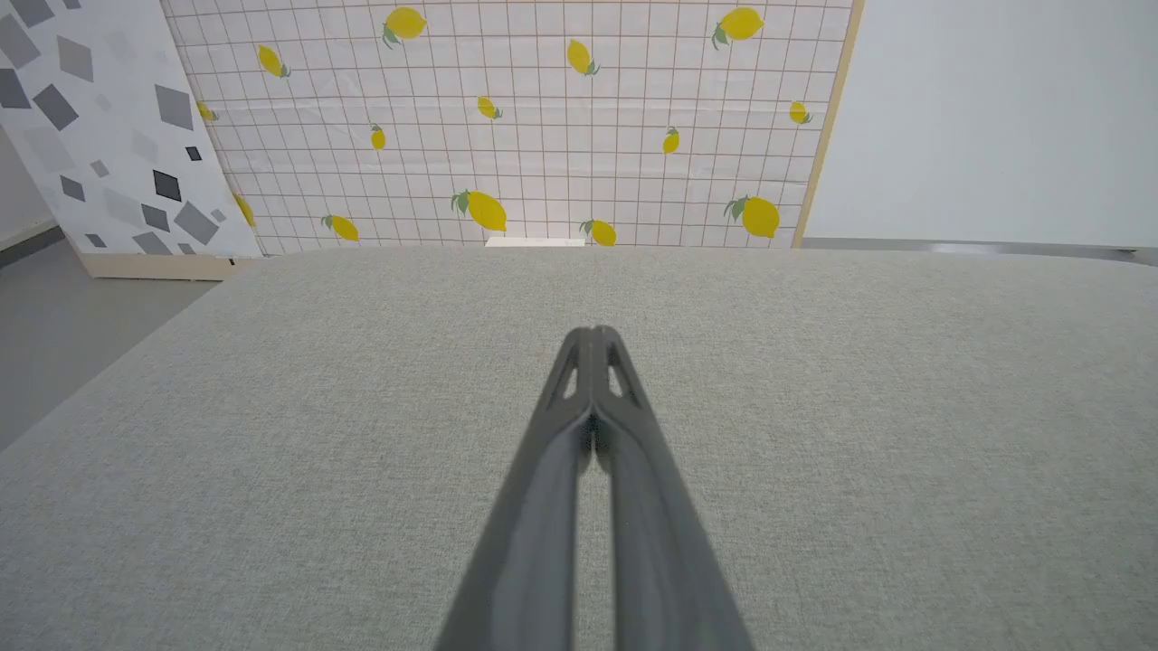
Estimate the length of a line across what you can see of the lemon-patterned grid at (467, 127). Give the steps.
True size ≈ 125.1 cm
Edges: (209, 127), (821, 127)
Size in the image = 821 - 209 = 612 px
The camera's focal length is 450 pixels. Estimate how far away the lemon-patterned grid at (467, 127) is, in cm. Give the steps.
Distance from the camera = focal length * true size / size in the image = 450 * 125.1 / 612 = 92.0 cm
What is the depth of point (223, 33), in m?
0.808
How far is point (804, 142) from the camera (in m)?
0.866
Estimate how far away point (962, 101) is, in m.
0.951
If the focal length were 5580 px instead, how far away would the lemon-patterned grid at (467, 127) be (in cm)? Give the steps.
Distance from the camera = focal length * true size / size in the image = 5580 * 125.1 / 612 = 1140.6 cm
